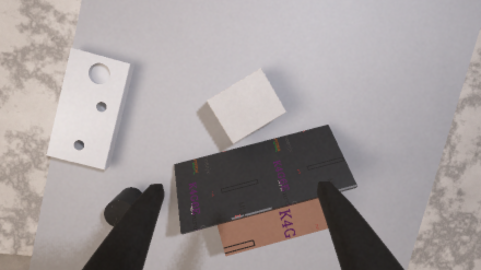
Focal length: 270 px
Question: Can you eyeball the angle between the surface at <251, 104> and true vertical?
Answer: 90°.

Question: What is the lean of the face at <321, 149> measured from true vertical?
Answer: 52°.

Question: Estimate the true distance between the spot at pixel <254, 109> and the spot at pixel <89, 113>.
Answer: 17 centimetres.

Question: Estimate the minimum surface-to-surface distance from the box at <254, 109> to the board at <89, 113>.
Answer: 8 centimetres.

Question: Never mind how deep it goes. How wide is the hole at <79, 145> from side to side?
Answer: 1 centimetre.

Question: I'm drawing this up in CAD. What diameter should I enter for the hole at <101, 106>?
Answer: 1 centimetre.

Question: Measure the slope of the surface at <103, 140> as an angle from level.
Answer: 0°.

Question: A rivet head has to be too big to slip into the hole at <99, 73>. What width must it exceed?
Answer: 2 centimetres.

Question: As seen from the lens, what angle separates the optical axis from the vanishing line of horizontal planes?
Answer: 80°.

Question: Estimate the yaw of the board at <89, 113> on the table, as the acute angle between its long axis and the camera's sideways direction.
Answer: 75°.

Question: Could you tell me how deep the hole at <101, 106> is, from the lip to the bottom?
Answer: 1 centimetre.

